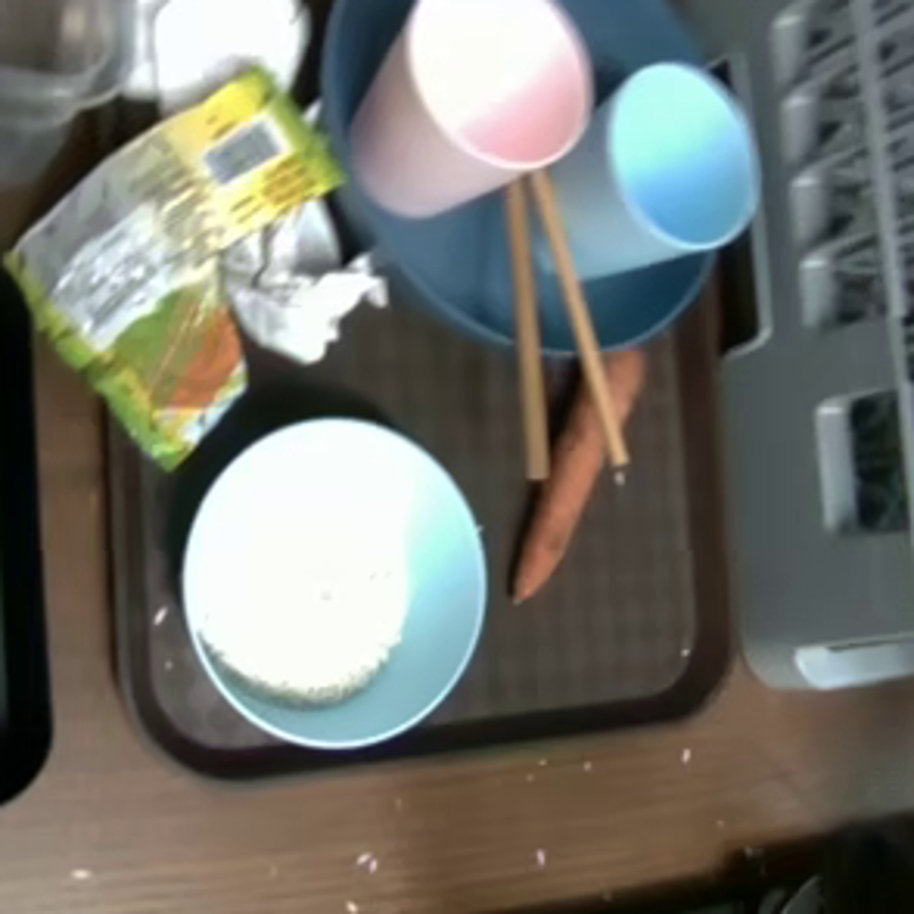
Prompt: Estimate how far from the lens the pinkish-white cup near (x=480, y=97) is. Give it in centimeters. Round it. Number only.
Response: 39

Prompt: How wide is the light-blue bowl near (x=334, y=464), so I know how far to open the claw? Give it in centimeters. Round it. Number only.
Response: 12

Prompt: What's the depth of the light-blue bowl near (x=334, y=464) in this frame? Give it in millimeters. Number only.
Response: 396

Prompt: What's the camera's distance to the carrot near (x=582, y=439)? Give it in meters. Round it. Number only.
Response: 0.45

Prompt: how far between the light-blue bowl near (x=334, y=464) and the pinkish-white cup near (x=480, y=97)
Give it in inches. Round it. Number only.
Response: 6

